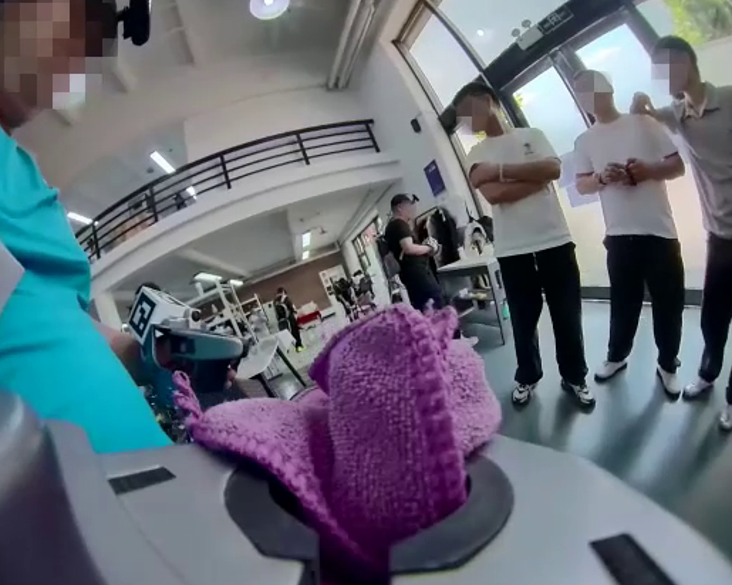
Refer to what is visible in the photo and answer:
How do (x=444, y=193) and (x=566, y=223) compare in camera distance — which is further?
(x=444, y=193)

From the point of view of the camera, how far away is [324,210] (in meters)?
4.640

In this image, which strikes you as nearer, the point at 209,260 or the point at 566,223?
the point at 566,223

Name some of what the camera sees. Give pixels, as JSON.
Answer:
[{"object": "cloth", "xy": [393, 416]}]

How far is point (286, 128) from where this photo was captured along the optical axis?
3.183 metres

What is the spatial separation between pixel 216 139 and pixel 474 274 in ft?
14.642

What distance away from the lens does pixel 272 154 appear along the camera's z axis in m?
3.129

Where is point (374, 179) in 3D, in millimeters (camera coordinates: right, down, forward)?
(133, -1899, 3386)

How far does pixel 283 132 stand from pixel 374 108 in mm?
1695

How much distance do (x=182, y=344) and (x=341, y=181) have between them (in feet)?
11.536

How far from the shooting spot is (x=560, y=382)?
1.001 m

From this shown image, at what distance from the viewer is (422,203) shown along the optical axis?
3312 millimetres

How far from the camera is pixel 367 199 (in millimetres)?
4779

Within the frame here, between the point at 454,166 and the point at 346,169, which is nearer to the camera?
the point at 454,166

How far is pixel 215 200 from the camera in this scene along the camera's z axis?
262.3cm

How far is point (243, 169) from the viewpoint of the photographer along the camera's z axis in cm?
300.2

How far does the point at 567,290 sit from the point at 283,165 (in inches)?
155.31

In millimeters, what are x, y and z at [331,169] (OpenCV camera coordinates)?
(-540, -1929, 3116)
